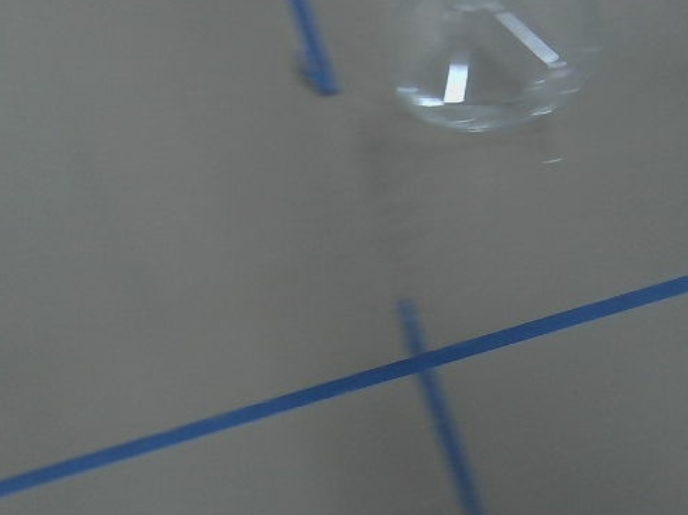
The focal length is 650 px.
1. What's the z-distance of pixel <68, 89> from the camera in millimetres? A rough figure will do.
I'd say 414 millimeters.
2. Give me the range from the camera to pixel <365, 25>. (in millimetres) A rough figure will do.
Depth: 401 millimeters.
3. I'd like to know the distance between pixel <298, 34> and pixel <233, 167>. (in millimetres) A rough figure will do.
I get 92 millimeters.
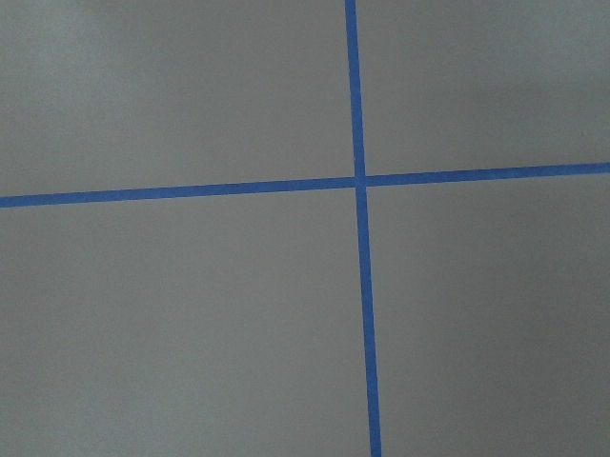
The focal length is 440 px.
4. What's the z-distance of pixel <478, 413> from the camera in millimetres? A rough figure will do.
I'd say 400 millimeters.
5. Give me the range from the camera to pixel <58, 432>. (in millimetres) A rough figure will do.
Depth: 411 millimeters.
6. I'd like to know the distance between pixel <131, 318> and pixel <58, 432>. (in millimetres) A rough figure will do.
I get 127 millimeters.
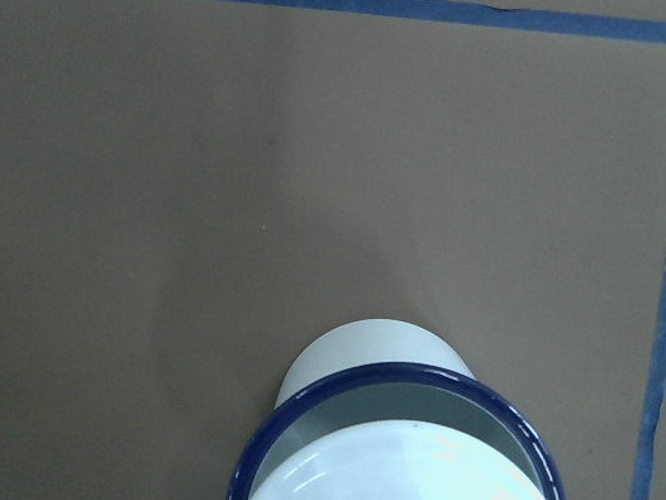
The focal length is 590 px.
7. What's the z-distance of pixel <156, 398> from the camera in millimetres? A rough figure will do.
I'd say 285 millimeters.
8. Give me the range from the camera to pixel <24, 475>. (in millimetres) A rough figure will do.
Depth: 289 millimeters.
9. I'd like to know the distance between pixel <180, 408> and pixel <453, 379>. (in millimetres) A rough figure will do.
I get 152 millimeters.
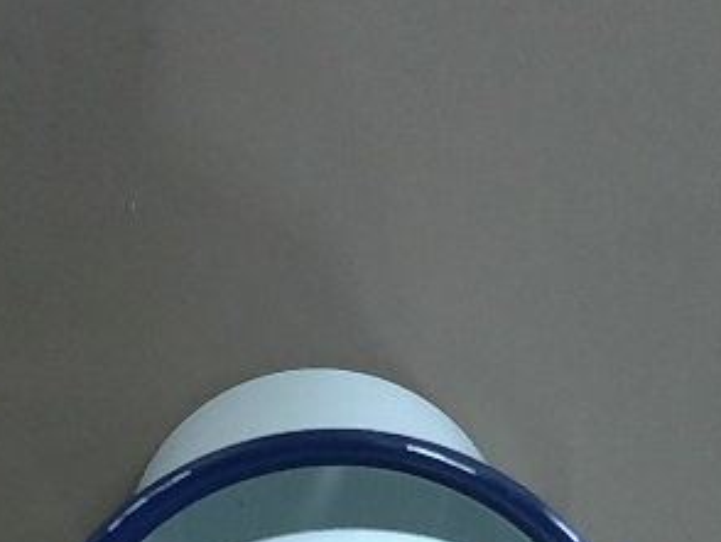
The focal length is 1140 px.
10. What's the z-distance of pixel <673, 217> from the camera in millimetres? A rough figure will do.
I'd say 291 millimeters.
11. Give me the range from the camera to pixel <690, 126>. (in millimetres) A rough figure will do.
Depth: 289 millimeters.
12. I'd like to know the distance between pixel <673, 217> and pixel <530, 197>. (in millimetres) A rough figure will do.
I get 36 millimeters.
